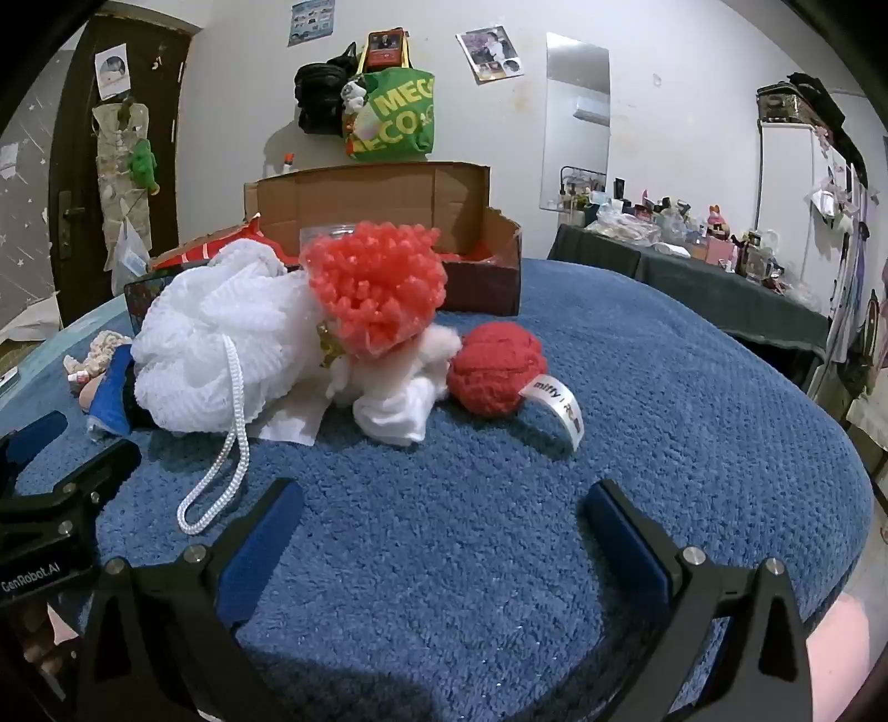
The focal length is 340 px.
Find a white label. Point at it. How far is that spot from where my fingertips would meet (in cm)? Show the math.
Where the fingertips would meet: at (447, 479), depth: about 12.9 cm
White label: at (544, 389), depth: about 12.9 cm
Forward = object depth - fingertip depth = 12.9 - 12.9 = 0.0 cm
Right of the fingertips: about 3.7 cm
Down from the fingertips: about -3.5 cm
Distance = sqrt(forward^2 + right^2 + down^2) = sqrt(0.0^2 + 3.7^2 + (-3.5)^2) = 5.1 cm
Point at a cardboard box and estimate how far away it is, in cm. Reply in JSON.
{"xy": [448, 196], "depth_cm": 42.5}
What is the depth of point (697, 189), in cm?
108.8
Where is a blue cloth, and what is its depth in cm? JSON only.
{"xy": [439, 582], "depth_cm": 8.0}
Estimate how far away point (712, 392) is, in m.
0.17
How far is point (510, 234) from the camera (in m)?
0.24
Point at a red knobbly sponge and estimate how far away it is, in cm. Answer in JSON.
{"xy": [500, 357], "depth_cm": 13.9}
